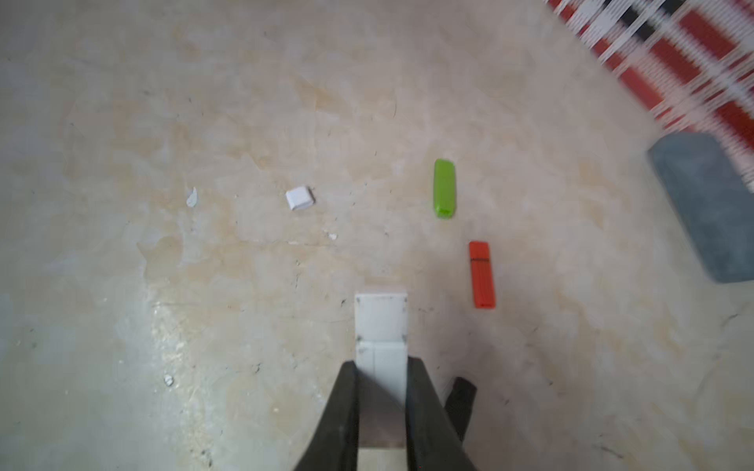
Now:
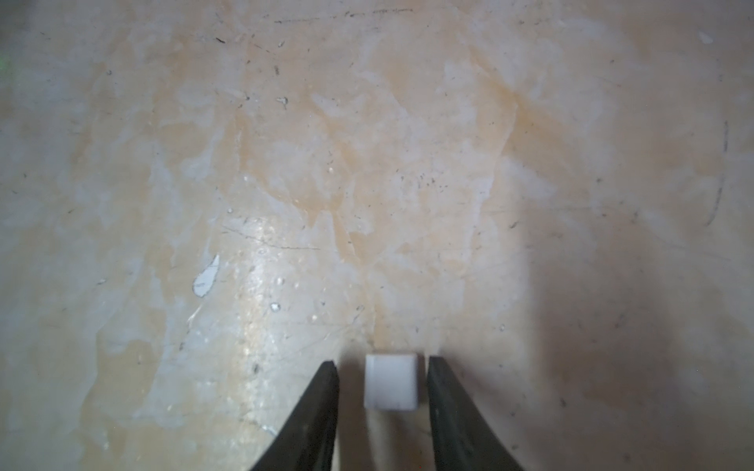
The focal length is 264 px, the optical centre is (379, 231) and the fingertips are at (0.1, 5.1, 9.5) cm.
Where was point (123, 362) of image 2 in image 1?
[160, 248]
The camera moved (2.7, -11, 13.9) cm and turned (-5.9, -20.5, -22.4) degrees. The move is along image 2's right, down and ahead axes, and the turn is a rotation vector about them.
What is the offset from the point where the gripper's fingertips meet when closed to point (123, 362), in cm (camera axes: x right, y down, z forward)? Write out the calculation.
Match in image 1: (160, 248)
Lens distortion: small
Without the rotation = (160, 248) rotated by (5.9, 20.5, 22.4) degrees = (296, 167)
Disparity in y = 167 − 362 = -195 px
Pixels from centre = 167 − 231 = -64 px
Depth = (focal length × move down − pixels from centre × move ahead) / disparity = (264 × (-11) − (-64) × 13.9) / (-195) = (-2904 − (-889.6)) / (-195) = -2014.4 / (-195) = 10.3 cm
Right of the camera ≈ -10.0 cm
Down from the camera ≈ 4.8 cm
Offset = (right, down, depth) − fingertips = (-10.0, 4.8, 10.3) − (0.1, 5.1, 9.5) = (-10.1, -0.3, 0.8) cm
Would closing now pinch that exact spot? no
